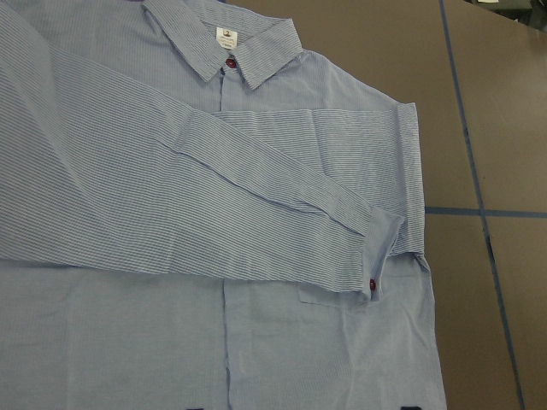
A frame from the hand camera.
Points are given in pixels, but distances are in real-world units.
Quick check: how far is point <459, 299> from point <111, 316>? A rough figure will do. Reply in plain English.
approx 44 cm
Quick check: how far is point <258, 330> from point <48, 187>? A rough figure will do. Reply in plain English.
approx 24 cm
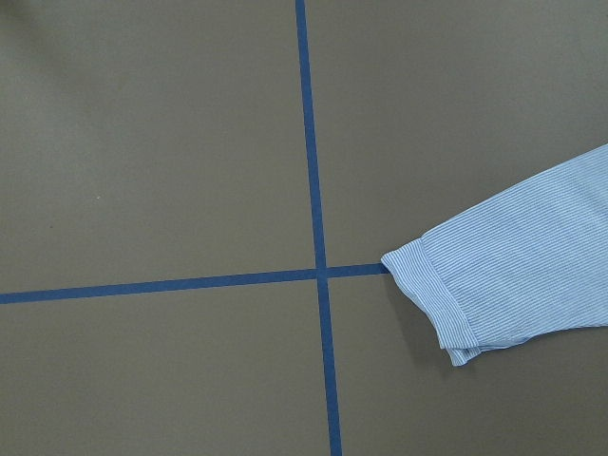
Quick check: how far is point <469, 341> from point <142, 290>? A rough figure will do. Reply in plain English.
approx 30 cm
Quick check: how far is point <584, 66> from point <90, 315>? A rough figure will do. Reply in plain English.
approx 54 cm
